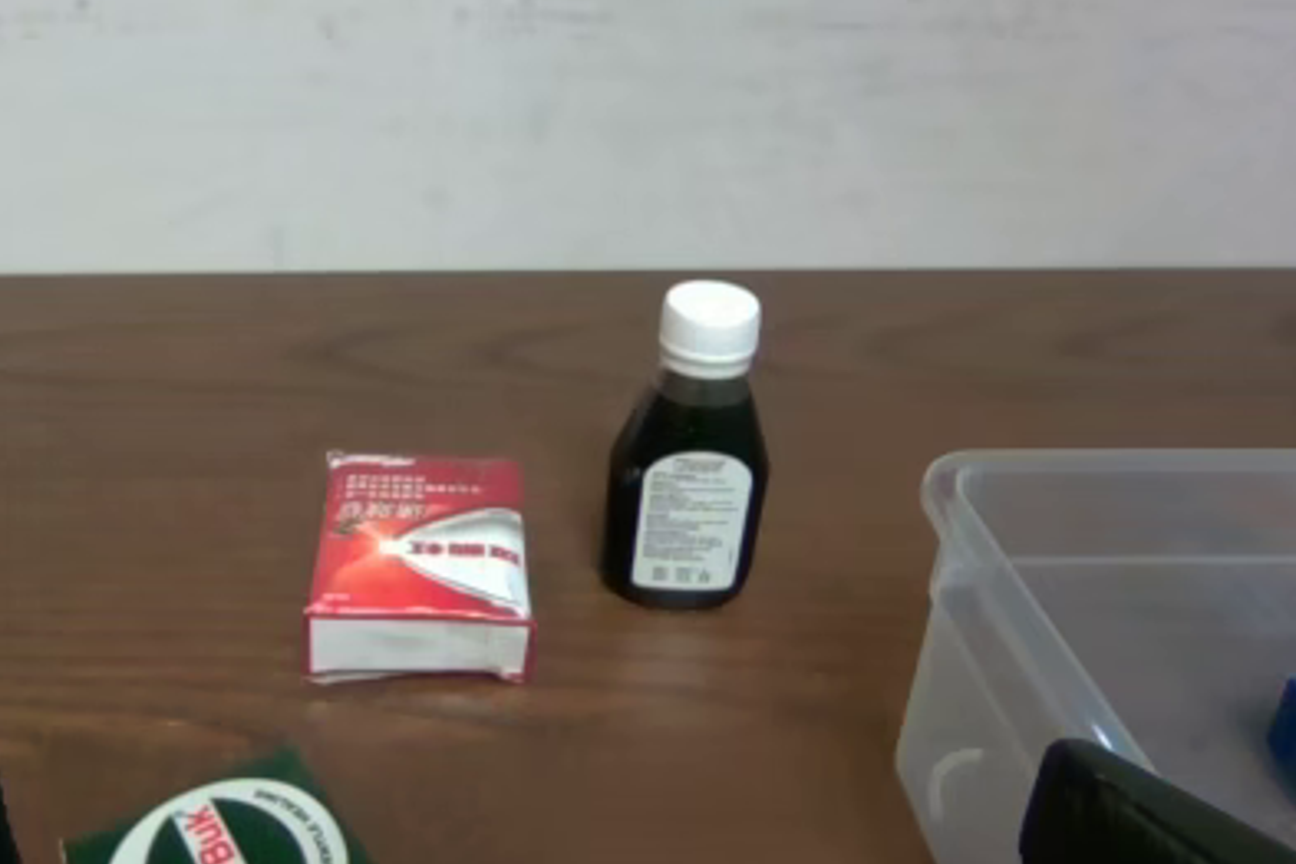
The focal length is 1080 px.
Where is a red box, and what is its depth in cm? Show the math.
Position in the image: (423, 552)
Opposite edges: (318, 567), (525, 567)
Span in the image = 525 - 318 = 207 px
True span ~ 6.6 cm
Depth = focal length * true span / span in the image = 1080 * 6.6 / 207 = 34.4 cm
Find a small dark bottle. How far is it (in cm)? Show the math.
Position in the image: (687, 456)
Opposite edges: (619, 438), (764, 452)
Span in the image = sqrt((764 - 619)**2 + (452 - 438)**2) = 146 px
True span ~ 4.6 cm
Depth = focal length * true span / span in the image = 1080 * 4.6 / 146 = 34.0 cm
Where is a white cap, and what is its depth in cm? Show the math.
Position in the image: (707, 308)
Opposite edges: (710, 281), (710, 377)
Span in the image = 377 - 281 = 96 px
True span ~ 3.0 cm
Depth = focal length * true span / span in the image = 1080 * 3.0 / 96 = 33.8 cm
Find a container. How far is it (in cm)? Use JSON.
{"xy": [1155, 575], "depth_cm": 28.5}
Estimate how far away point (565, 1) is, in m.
0.542
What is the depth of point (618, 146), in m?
0.583
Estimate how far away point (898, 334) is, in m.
0.568
